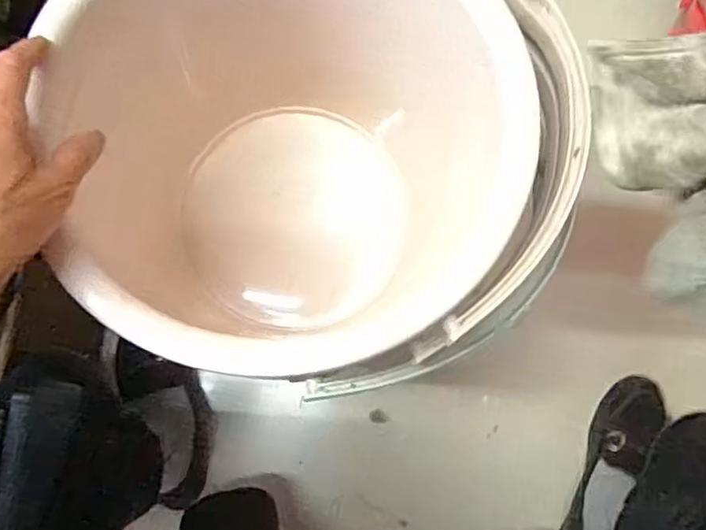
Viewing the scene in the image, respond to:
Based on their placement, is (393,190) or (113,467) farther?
(393,190)

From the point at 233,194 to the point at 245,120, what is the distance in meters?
0.076

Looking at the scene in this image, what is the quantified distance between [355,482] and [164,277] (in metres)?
0.403

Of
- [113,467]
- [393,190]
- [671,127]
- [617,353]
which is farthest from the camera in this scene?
[617,353]

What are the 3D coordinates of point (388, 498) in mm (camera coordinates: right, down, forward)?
(43, 298, 848)

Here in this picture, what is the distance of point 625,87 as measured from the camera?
0.427 metres

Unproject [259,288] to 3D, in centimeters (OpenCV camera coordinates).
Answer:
(-9.8, 2.1, 64.5)

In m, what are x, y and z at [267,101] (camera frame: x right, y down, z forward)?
(-0.085, -0.162, 0.598)

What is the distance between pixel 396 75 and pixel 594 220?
0.362 m

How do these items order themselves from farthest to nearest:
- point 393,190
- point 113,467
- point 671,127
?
1. point 393,190
2. point 113,467
3. point 671,127

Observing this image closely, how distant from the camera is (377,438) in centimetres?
85.6

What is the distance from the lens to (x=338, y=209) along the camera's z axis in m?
0.646

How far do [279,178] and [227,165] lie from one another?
0.054m

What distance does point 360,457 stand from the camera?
852 mm

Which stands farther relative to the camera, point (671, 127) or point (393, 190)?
point (393, 190)

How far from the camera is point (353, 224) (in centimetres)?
64.9

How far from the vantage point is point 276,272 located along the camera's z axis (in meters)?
0.648

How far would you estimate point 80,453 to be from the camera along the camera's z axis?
0.544m

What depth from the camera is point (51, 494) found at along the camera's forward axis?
1.690 feet

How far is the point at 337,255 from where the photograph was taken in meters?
0.655

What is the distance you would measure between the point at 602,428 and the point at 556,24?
1.684 feet

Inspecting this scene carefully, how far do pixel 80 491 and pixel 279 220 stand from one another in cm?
29.8
